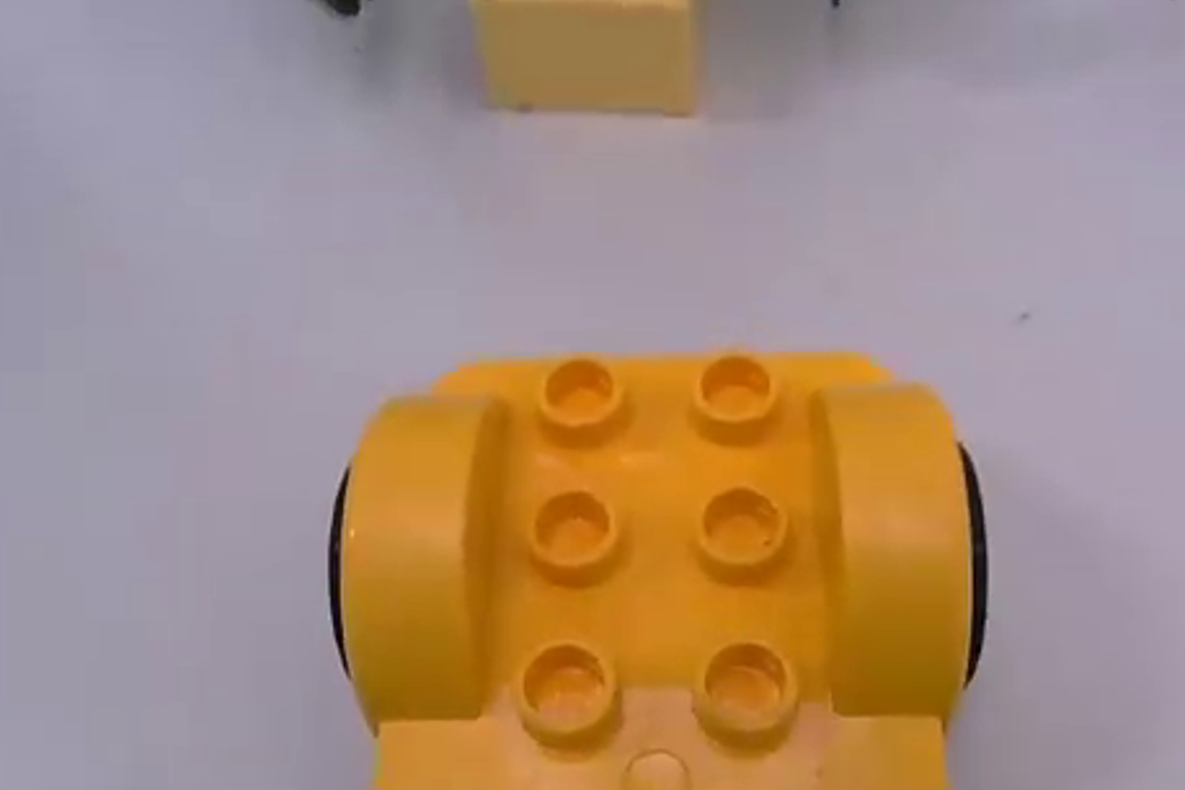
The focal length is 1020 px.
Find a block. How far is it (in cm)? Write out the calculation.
Location: (579, 1)
Edges: (473, 15), (698, 15)
Apparent size = 698 − 473 = 225 px
True size ≈ 3.3 cm
Depth = focal length × true size / apparent size = 1020 × 3.3 / 225 = 15.0 cm
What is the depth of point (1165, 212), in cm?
14.4
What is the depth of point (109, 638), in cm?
12.0
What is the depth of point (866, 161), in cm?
15.2
